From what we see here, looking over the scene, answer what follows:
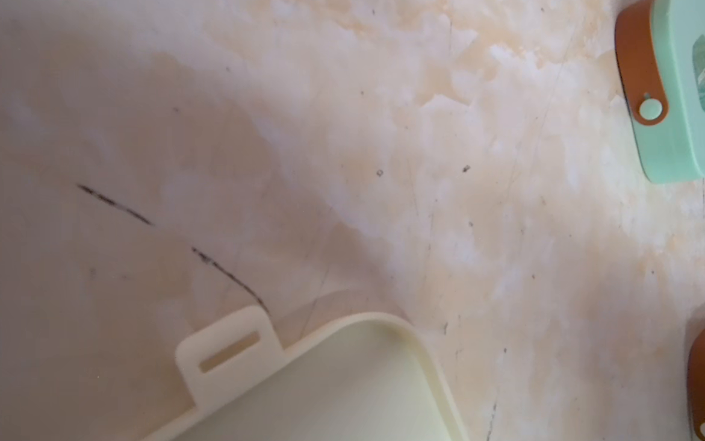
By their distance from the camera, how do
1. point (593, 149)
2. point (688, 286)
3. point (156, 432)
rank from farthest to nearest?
point (688, 286) → point (593, 149) → point (156, 432)

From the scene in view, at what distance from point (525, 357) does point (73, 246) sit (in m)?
0.156

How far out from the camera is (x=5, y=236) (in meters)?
0.080

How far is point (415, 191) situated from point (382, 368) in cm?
5.4

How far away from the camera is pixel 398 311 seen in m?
0.127

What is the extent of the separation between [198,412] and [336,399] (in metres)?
0.036

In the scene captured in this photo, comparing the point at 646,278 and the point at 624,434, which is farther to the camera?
the point at 646,278

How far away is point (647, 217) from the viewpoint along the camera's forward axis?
0.240 meters

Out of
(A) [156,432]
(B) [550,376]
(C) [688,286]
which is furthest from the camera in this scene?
(C) [688,286]

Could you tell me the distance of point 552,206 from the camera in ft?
0.591

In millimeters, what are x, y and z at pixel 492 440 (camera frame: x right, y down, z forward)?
(54, 80, 146)

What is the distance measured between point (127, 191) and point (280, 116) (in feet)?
0.132

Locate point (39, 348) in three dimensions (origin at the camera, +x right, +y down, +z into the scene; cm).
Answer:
(-5.8, 2.3, 8.0)

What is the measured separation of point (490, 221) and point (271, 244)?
0.293 feet

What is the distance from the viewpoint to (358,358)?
11.7 centimetres

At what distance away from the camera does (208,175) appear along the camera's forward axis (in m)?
0.100

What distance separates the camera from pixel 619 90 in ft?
0.740

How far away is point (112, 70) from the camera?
0.092m

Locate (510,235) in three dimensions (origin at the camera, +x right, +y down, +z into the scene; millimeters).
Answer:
(66, 6, 162)

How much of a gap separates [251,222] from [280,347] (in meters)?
0.031

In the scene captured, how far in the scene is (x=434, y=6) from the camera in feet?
0.481

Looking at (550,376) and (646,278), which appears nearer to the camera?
(550,376)

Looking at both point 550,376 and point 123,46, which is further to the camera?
point 550,376
